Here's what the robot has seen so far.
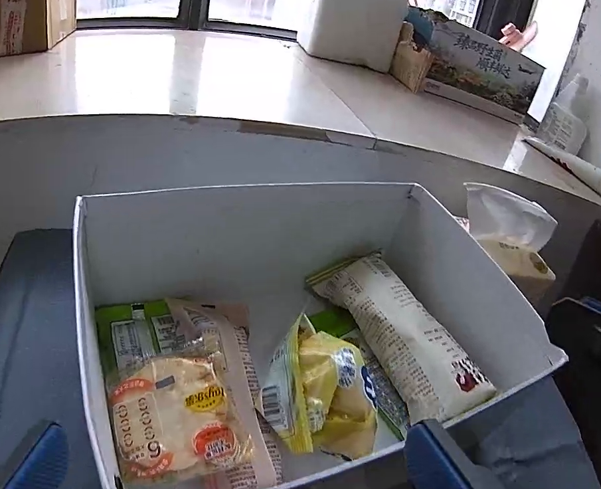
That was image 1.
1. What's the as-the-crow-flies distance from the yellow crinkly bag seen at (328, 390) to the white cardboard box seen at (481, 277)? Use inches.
about 6.3 in
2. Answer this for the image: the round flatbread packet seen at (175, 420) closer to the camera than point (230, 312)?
yes
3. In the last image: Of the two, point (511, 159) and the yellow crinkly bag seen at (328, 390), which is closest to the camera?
the yellow crinkly bag seen at (328, 390)
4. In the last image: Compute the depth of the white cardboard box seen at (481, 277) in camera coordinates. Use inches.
about 12.0 in
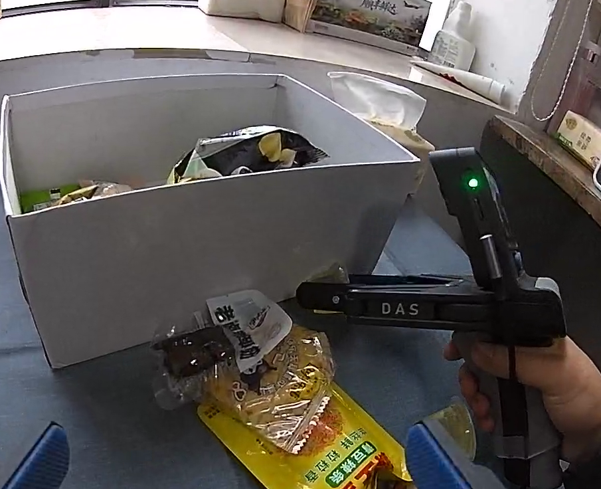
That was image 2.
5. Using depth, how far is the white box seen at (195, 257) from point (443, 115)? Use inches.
about 22.2 in
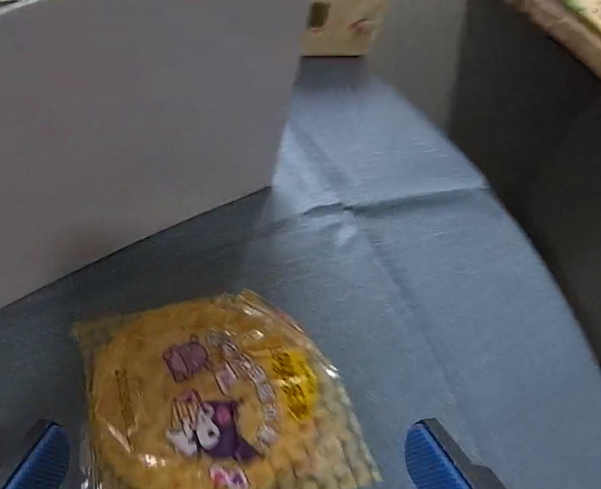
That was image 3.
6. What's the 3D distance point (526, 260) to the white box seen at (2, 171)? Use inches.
about 10.7 in
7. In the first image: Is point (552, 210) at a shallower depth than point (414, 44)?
yes
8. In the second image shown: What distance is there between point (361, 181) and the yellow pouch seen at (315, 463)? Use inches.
about 7.3 in
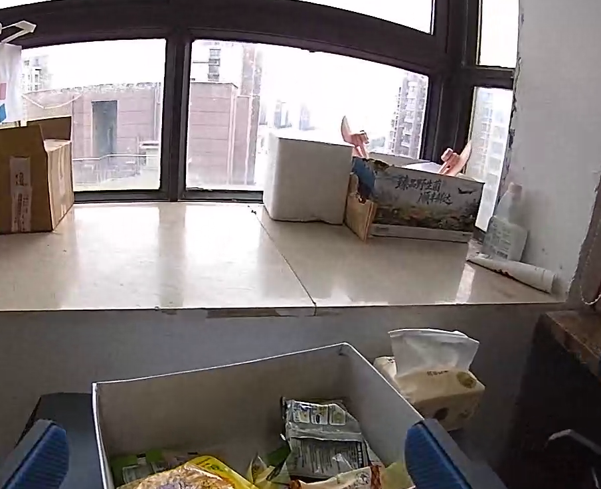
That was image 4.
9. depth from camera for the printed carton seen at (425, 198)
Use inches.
about 34.3 in
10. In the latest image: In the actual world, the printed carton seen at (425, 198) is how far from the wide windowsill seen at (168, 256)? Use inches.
about 21.9 in
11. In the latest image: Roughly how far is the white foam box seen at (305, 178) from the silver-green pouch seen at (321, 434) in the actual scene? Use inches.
about 23.4 in
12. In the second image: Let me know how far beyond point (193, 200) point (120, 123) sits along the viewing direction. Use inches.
about 5.6 in
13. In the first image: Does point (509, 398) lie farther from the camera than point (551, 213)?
no
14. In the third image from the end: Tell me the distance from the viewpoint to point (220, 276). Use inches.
about 10.1 in
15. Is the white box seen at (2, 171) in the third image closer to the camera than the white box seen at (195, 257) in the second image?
yes
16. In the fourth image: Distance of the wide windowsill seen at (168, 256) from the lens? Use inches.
about 24.5 in
